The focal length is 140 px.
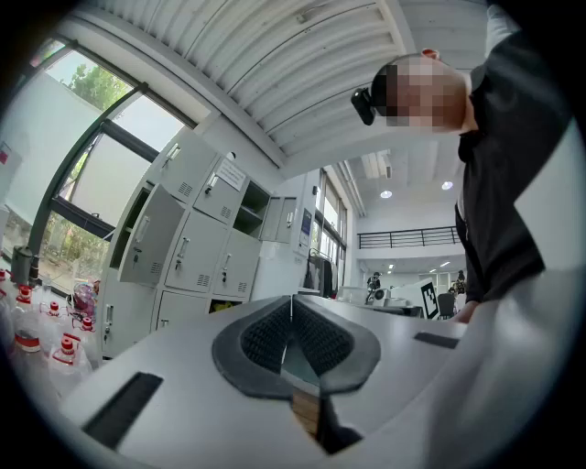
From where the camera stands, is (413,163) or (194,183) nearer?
(194,183)

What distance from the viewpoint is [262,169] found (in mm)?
1812

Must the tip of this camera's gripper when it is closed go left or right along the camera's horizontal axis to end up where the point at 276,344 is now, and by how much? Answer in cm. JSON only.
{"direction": "left", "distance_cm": 2.0}

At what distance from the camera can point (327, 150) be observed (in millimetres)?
1593

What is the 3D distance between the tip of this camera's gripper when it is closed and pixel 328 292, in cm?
267.3

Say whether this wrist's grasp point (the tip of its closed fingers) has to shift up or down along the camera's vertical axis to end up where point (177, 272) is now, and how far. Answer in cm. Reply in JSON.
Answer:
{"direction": "down", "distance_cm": 16.6}

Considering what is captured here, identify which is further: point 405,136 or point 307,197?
point 307,197

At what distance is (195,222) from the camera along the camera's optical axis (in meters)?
0.716

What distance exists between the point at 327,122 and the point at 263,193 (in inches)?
49.99

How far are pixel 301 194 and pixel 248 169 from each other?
1208 mm

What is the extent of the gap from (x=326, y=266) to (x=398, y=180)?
4384mm

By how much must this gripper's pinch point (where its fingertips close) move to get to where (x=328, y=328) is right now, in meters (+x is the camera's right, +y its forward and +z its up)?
(0.014, -0.038, -0.004)

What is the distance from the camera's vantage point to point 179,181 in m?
0.634

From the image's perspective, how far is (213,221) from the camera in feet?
2.660

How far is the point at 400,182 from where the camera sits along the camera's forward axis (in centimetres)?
418.6

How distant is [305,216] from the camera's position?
102.22 inches

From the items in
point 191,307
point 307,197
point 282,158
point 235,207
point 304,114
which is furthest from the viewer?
point 307,197

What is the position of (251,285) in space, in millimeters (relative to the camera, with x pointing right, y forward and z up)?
(-317, 1012, -414)

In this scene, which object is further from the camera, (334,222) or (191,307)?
(334,222)

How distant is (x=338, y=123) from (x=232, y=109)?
4.289ft

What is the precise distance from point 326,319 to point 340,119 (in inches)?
79.43

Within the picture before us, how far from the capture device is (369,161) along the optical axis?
392.1 centimetres

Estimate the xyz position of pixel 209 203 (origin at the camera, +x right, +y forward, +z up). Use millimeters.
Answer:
(-520, 782, 178)

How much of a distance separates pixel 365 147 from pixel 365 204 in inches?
205.97

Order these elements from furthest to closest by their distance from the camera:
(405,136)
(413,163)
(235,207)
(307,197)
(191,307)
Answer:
(413,163), (307,197), (405,136), (235,207), (191,307)

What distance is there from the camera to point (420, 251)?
4.457 metres

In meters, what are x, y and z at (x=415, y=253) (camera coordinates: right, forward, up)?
(5.119, 4.598, -0.879)
